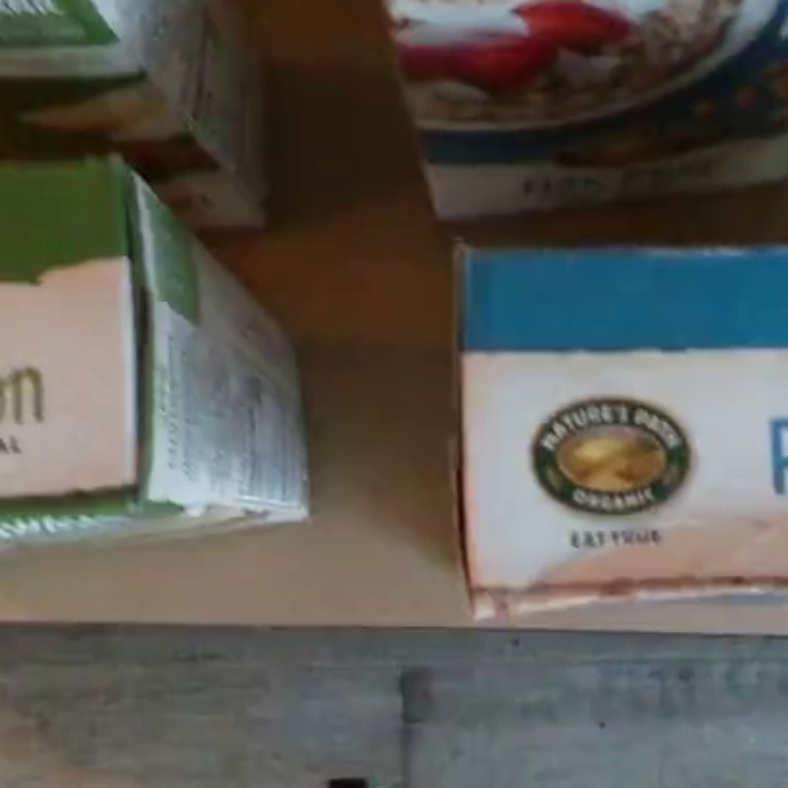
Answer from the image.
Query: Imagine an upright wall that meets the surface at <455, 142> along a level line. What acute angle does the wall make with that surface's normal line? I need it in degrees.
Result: 89
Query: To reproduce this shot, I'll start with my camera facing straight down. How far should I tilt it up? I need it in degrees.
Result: 6
